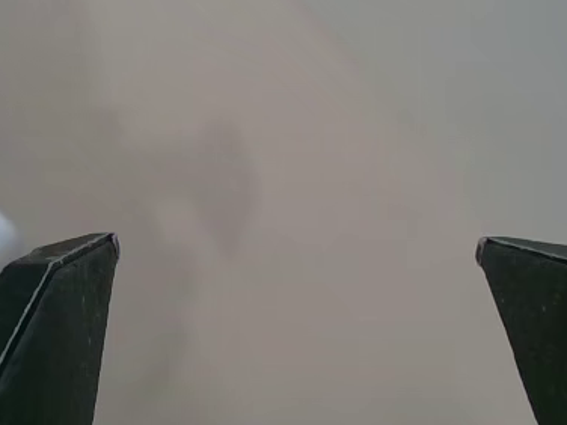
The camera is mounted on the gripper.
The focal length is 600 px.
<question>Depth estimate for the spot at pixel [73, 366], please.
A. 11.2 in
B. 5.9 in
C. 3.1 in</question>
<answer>C. 3.1 in</answer>
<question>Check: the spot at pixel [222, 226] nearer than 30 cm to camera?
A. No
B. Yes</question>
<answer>B. Yes</answer>
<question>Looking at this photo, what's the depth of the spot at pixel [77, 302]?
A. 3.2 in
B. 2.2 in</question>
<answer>A. 3.2 in</answer>
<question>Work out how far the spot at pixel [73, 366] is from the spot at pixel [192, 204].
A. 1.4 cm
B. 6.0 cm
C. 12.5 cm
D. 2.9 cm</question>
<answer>C. 12.5 cm</answer>
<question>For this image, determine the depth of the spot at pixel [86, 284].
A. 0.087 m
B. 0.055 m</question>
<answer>A. 0.087 m</answer>
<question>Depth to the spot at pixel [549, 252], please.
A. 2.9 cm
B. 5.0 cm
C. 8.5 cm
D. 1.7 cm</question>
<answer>C. 8.5 cm</answer>
